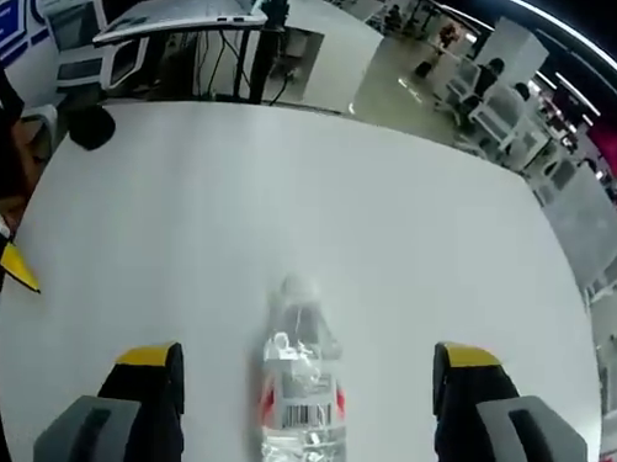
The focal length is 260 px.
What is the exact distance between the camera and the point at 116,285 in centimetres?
18.5

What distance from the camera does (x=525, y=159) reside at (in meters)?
2.397

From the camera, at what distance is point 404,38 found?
12.401ft

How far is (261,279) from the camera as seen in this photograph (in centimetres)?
23.5

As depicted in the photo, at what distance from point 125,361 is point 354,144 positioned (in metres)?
0.403

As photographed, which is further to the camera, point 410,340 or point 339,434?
point 410,340

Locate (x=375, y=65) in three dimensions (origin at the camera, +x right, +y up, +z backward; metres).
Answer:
(0.922, 2.275, -2.998)

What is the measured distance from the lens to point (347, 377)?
20.5 cm

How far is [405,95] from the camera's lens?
8.821 ft

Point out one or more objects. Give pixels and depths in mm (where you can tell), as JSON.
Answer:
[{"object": "clear plastic bottle", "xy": [301, 417]}, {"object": "white table", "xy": [292, 213], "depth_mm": 286}]

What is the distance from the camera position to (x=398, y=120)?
2180mm

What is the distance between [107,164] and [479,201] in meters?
0.626

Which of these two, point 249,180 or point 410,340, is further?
point 249,180

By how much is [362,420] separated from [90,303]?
0.872 feet

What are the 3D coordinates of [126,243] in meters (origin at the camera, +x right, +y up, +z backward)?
(-0.177, -0.012, -0.209)

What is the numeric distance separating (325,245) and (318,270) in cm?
3.1

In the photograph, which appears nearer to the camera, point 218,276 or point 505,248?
point 218,276

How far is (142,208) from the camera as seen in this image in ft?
0.766
